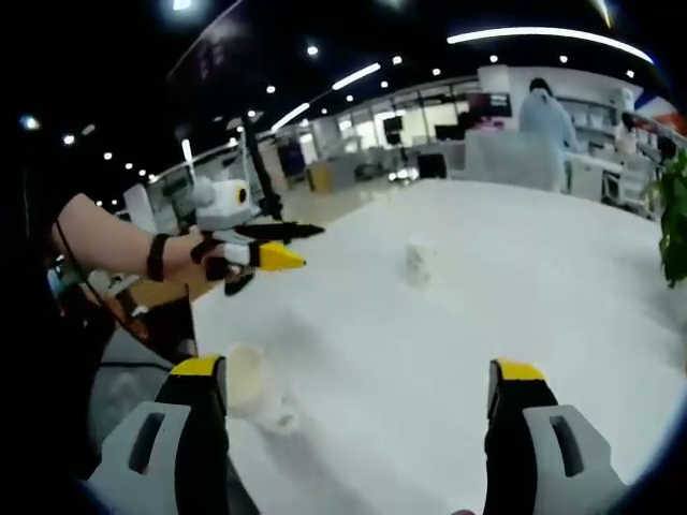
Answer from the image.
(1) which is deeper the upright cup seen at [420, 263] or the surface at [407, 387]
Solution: The upright cup seen at [420, 263]
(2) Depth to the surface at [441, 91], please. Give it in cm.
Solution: 402.2 cm
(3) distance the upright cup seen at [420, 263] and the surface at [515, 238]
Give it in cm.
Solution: 29.3 cm
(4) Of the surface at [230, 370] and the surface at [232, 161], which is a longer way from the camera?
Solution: The surface at [232, 161]
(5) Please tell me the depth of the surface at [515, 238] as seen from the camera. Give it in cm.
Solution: 44.1 cm
